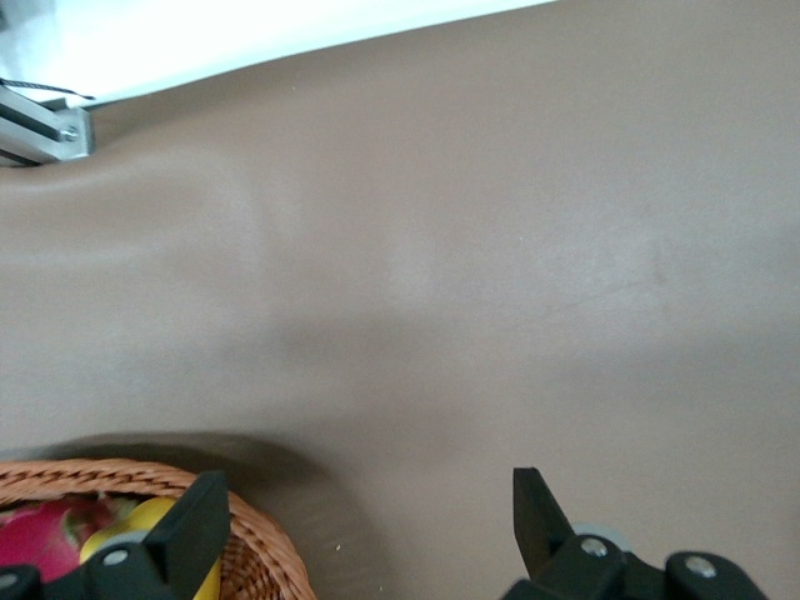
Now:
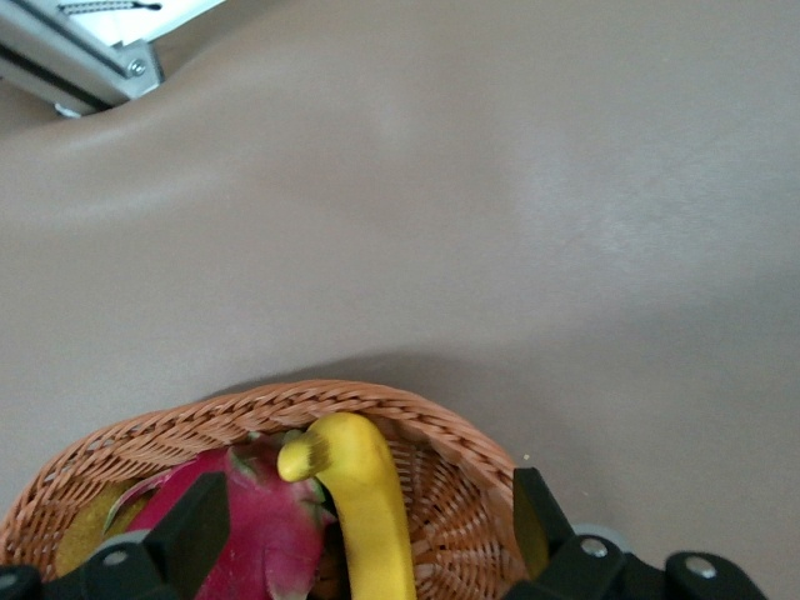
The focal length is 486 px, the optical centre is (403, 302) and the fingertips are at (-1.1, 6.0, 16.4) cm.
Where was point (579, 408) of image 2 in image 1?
[391, 515]
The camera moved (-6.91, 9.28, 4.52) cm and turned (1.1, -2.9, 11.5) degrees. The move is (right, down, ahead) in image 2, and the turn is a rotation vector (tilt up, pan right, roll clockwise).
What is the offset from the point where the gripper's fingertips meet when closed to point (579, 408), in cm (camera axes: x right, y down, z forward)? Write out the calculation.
In image 1: (391, 515)
Lens distortion: small
Corrected for the turn = (391, 515) rotated by (-1.1, 2.9, -11.5) degrees = (460, 522)
Shift in x = 460 - 579 = -119 px
Pixels from centre = 460 - 403 = 57 px
Depth = (focal length * move right - pixels from centre * move ahead) / shift = (486 * (-6.91) - 57 * 4.52) / (-119) = (-3358.26 - 257.64) / (-119) = -3615.9 / (-119) = 30.4 cm
Right of the camera = (x - centre x) * depth / focal length = (579 - 403) * 30.4 / 486 = 11.0 cm
Down from the camera = (y - centre y) * depth / focal length = (408 - 302) * 30.4 / 486 = 6.6 cm
Offset = (right, down, depth) - fingertips = (11.0, 6.6, 30.4) - (-1.1, 6.0, 16.4) = (12.1, 0.6, 14.0) cm
Is that point where the fingertips would close? no
